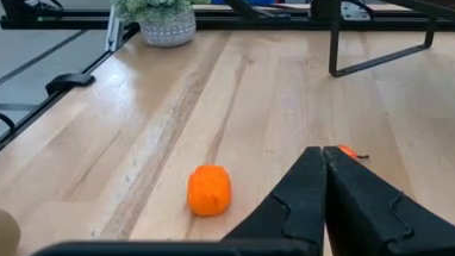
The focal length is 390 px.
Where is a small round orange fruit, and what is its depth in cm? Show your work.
Position in the image: (207, 179)
Edges: (209, 164), (209, 216)
Size in the image = 216 − 164 = 52 px
Actual size ≈ 4.2 cm
Depth = focal length × actual size ÷ size in the image = 390 × 4.2 ÷ 52 = 31.5 cm
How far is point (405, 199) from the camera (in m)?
0.073
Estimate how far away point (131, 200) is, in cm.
33.7
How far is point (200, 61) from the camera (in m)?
0.606
